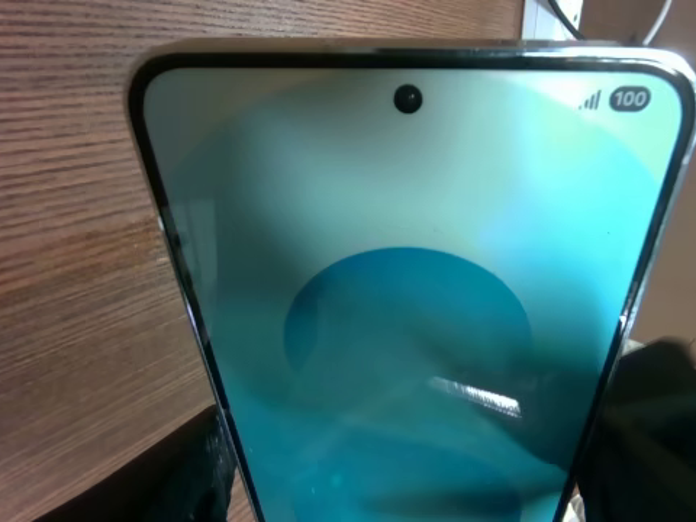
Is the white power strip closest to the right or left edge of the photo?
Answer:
right
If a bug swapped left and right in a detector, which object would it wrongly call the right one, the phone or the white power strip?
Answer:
the phone
